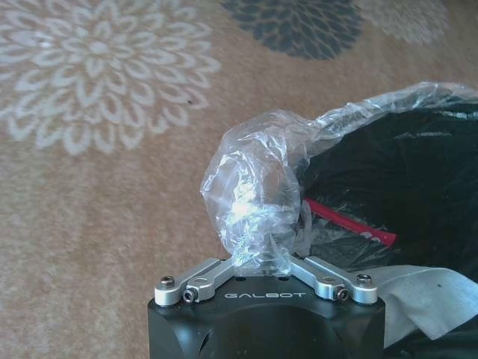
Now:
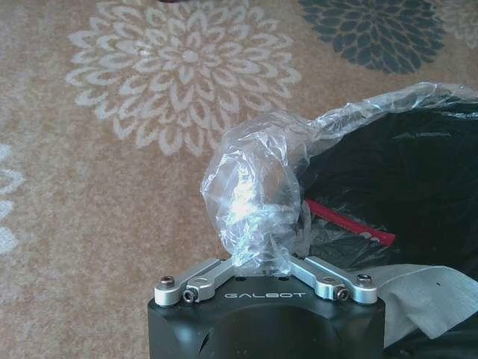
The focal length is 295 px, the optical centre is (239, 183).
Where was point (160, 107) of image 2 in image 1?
[64, 103]
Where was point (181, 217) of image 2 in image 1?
[90, 220]
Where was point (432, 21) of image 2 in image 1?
[350, 8]
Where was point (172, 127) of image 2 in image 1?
[79, 124]
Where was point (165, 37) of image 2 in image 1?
[69, 27]
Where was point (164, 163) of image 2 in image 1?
[70, 163]
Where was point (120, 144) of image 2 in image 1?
[17, 146]
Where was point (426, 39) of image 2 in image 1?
[346, 26]
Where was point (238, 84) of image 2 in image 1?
[153, 76]
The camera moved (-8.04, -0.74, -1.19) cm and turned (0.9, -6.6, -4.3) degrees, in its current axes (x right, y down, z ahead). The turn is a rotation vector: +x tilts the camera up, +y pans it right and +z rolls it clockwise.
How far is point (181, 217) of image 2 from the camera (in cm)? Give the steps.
Match in image 1: (90, 220)
Lens distortion: small
With the camera's turn undone = (90, 220) rotated by (-0.9, 6.6, 4.3) degrees = (128, 213)
Disparity in x = 128 - 181 = -53 px
Pixels from centre = 128 - 239 = -111 px
Depth = (focal length × move right - pixels from centre × move ahead) / disparity = (295 × (-8.04) - (-111) × (-1.19)) / (-53) = (-2371.8 - 132.09) / (-53) = -2503.89 / (-53) = 47.2 cm
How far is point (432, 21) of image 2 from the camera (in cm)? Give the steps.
Match in image 1: (350, 8)
Lens distortion: small
With the camera's turn undone = (350, 8) rotated by (-0.9, 6.6, 4.3) degrees = (403, 15)
Disparity in x = 403 - 432 = -29 px
Pixels from centre = 403 - 239 = 164 px
Depth = (focal length × move right - pixels from centre × move ahead) / disparity = (295 × (-8.04) - 164 × (-1.19)) / (-29) = (-2371.8 - (-195.16)) / (-29) = -2176.64 / (-29) = 75.1 cm
